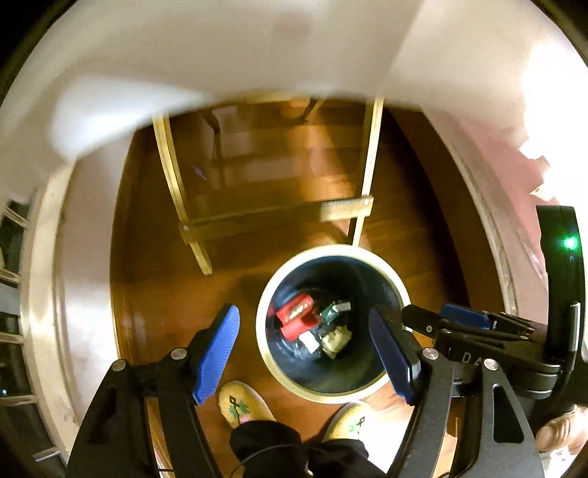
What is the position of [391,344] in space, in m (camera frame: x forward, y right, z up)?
(0.083, 0.037, -0.040)

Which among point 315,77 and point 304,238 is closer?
point 315,77

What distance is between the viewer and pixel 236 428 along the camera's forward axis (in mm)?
350

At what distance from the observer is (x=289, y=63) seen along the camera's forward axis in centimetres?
5.8

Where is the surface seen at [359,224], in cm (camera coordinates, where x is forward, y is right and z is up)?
(52.9, 13.5, 6.1)

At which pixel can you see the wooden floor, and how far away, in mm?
[158, 291], 494 mm

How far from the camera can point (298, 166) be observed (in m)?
0.67

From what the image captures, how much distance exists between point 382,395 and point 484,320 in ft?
1.58

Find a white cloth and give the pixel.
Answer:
[221, 48]

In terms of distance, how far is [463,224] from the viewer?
44.0cm

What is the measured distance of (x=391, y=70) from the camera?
0.06 m

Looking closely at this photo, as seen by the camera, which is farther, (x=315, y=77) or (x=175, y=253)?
(x=175, y=253)

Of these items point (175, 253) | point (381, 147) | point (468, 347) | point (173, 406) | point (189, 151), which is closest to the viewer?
point (173, 406)

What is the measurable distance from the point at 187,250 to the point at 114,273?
222 mm

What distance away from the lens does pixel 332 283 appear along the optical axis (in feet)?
1.63

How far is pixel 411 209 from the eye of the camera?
67.6cm

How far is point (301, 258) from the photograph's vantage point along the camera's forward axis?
0.33 metres

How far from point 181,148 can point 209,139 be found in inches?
4.01

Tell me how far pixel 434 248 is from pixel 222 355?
2.382ft
